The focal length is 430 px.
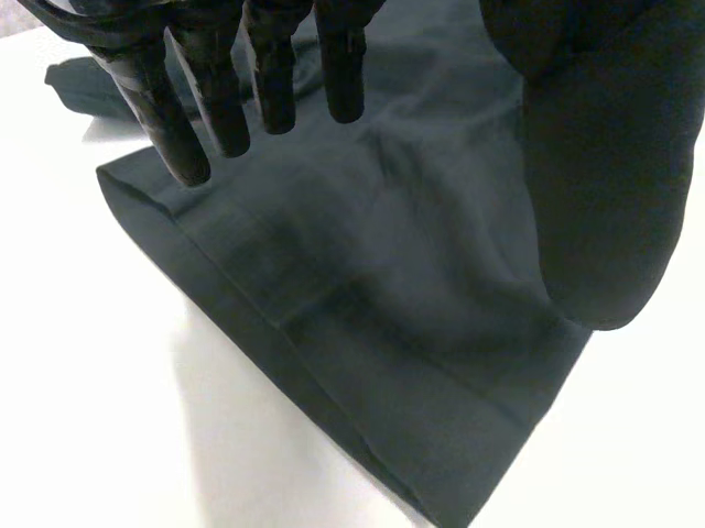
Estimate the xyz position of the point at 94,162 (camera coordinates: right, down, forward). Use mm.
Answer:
(-271, -110, 448)

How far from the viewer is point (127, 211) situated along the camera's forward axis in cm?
39.8

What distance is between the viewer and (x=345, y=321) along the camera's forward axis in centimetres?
32.0

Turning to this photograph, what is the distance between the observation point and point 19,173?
44.6 centimetres

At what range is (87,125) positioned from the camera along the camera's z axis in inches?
18.96

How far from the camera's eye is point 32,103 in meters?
0.510

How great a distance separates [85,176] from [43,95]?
174 mm

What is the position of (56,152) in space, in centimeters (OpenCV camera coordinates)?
(-31.9, -12.4, 46.1)

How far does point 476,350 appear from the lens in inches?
12.01

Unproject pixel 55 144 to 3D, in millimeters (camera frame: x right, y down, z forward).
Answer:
(-325, -135, 467)

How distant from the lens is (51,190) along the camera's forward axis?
0.431 m

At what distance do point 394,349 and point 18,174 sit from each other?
1.413 ft

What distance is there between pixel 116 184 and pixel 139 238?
72mm

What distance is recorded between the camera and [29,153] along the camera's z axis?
462 millimetres

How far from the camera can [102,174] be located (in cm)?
42.3
